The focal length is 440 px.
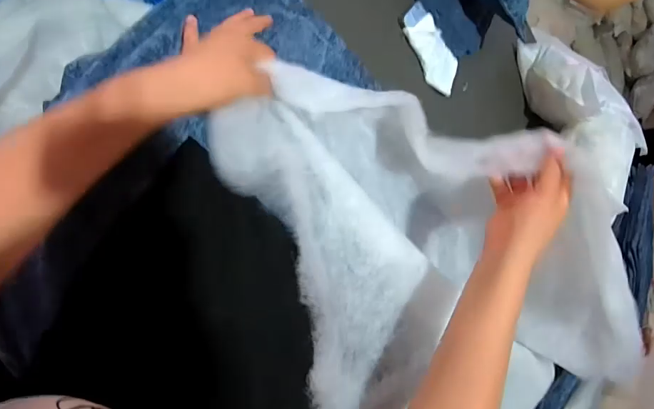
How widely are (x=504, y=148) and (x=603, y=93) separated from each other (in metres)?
0.659

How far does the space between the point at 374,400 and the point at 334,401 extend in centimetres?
7.1

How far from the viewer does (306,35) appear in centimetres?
46.6

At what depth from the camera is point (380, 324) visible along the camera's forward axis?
47.1cm

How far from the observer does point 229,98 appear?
341mm

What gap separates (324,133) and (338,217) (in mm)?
86

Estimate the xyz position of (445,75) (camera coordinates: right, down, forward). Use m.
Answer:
(0.224, -0.243, 0.779)

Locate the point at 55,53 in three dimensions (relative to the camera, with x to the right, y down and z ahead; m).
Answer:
(-0.560, -0.332, 0.754)

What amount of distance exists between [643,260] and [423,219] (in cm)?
78.3

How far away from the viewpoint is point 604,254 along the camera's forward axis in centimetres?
44.7

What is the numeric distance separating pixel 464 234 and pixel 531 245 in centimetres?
17.4

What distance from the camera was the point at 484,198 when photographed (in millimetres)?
520

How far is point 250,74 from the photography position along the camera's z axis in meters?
0.358

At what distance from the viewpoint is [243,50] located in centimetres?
35.7

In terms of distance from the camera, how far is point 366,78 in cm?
52.4

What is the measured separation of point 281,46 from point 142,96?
207 mm

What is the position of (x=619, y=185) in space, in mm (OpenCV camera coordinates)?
(643, -55, 803)

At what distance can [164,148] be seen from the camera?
0.355 metres
